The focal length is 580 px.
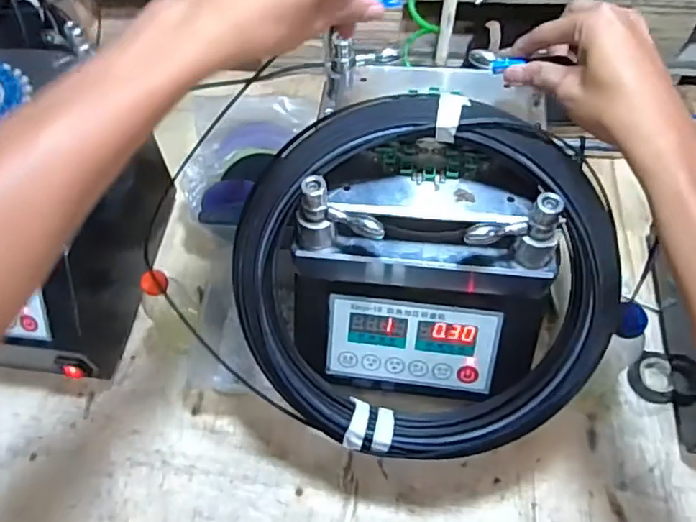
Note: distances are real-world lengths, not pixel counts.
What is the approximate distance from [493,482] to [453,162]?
1.141ft

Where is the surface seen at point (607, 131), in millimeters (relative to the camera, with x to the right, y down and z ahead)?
(168, -84, 384)

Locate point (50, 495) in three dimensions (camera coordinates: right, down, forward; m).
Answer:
(-0.320, 0.252, 0.609)

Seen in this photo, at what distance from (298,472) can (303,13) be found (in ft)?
1.52

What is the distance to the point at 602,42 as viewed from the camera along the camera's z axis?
0.39 meters

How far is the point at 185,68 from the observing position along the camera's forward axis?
31.0 centimetres

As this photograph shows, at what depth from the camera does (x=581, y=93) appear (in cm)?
39.7

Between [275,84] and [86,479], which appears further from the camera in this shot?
[275,84]

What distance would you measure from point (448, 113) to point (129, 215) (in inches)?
19.91

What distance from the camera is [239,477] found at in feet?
2.03

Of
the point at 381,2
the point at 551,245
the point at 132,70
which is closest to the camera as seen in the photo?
the point at 132,70

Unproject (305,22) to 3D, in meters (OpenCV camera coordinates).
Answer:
(-0.027, -0.150, 0.362)

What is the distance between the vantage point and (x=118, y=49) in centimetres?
29.7

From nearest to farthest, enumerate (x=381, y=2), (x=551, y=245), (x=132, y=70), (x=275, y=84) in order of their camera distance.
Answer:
(x=132, y=70) < (x=381, y=2) < (x=551, y=245) < (x=275, y=84)

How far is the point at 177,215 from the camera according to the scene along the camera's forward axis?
2.660 ft

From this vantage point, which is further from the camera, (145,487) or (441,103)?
(145,487)

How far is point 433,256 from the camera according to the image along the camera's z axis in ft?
1.57

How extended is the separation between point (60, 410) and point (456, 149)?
53.4cm

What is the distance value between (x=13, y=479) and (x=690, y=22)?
113.0cm

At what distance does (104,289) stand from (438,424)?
44.6 cm

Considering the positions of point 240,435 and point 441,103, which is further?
point 240,435

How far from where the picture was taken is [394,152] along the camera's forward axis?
1.596 ft

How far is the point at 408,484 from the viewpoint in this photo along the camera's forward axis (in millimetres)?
611
